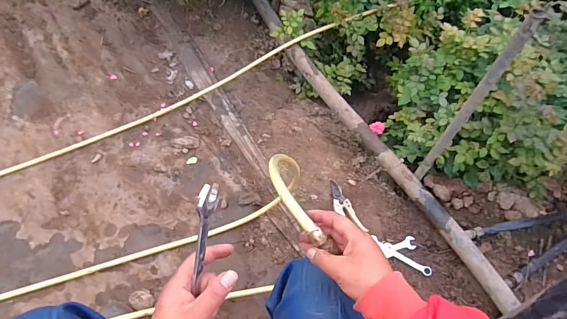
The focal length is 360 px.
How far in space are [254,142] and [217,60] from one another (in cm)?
37.9

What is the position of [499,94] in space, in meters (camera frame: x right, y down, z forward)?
(0.570, -0.172, 0.949)

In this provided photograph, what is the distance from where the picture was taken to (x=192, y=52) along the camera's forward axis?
1.310 meters

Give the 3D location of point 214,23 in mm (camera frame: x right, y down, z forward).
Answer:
(-263, -520, 1377)

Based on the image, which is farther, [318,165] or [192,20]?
[192,20]

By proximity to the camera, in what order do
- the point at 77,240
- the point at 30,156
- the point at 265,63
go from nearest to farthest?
1. the point at 77,240
2. the point at 30,156
3. the point at 265,63

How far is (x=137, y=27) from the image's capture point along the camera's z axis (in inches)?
53.95

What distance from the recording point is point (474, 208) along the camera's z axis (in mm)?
1009

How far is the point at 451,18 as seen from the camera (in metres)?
1.518

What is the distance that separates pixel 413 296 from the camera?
37.4 cm

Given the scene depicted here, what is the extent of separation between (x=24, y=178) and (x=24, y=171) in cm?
1.9

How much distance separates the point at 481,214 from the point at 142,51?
48.51 inches

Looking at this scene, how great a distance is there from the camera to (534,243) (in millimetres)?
973

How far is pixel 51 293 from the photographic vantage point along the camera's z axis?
87.0 cm

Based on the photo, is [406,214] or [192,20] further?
[192,20]

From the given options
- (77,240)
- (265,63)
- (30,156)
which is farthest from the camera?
(265,63)

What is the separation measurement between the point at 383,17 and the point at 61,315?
1305mm

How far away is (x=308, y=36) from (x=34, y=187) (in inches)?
38.51

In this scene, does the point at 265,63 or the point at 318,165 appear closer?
the point at 318,165

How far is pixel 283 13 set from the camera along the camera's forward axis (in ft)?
4.061

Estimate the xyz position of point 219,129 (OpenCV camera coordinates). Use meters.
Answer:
(-0.205, -0.096, 1.167)

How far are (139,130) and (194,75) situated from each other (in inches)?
10.91

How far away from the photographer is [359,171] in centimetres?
112.1
